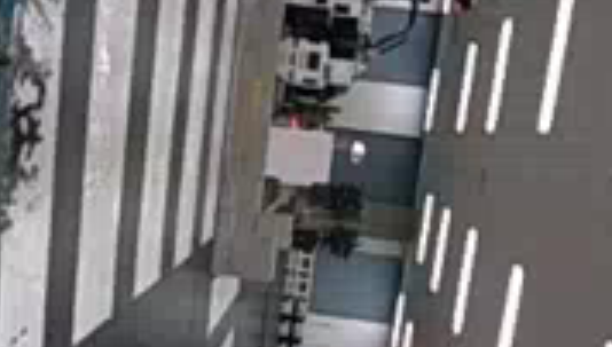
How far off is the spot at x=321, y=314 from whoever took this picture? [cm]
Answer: It's about 1455.8 centimeters away.
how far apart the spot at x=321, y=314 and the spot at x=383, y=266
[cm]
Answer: I get 154.3 centimeters.
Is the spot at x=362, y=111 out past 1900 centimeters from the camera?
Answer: no
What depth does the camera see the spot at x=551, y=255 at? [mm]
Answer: Somewhere near 5581 millimeters.
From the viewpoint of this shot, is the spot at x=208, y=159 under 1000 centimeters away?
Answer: yes
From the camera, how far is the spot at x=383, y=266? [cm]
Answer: Its depth is about 1445.6 centimeters.
